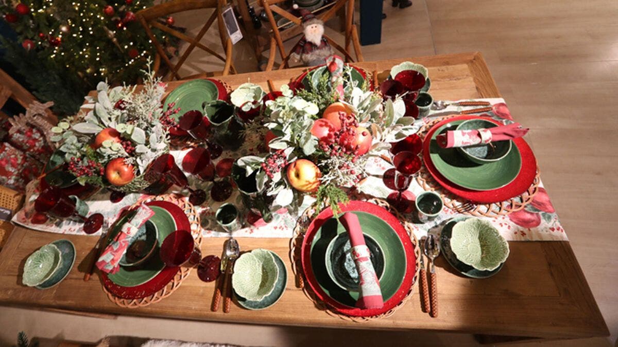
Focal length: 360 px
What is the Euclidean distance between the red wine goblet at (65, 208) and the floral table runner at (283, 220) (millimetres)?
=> Roughly 661mm in a straight line.
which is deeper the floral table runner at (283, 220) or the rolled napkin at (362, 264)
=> The floral table runner is deeper.
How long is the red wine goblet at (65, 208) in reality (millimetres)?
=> I'd guess 211mm.
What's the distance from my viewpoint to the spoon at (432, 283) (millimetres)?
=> Around 898mm.
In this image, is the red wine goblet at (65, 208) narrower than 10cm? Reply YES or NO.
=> YES
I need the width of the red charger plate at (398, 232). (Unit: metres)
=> Just about 0.31m.
